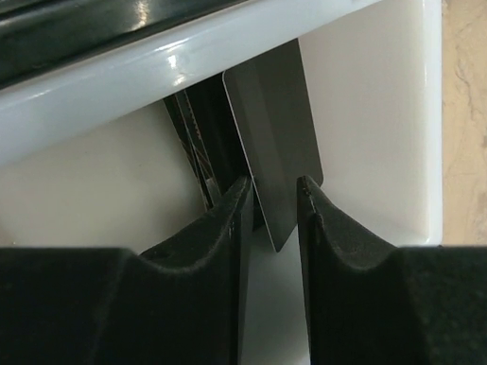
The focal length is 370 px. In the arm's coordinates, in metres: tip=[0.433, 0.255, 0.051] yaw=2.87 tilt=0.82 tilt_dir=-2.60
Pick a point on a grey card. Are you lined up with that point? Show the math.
Grey card: pixel (273, 130)
Spot straight below the gripper: (267, 178)
Gap right in the image ≈ 0.005 m
Gap up in the image ≈ 0.019 m
Image right, in the arm's axes = (cos(yaw), sin(yaw)) = (cos(2.87), sin(2.87)) = (-0.963, 0.268)
Image up, in the arm's axes = (-sin(yaw), cos(yaw)) = (-0.268, -0.963)
Move = gap right × image right + gap up × image up = 0.005 × (-0.963, 0.268) + 0.019 × (-0.268, -0.963) = (-0.010, -0.017) m
New position = tip + move = (0.433, 0.255) + (-0.010, -0.017) = (0.423, 0.238) m
Length of the move = √((-0.010)² + (-0.017)²) = 0.01972 m
Lined up (within 0.02 m)? 0.01972 < 0.02, so yes
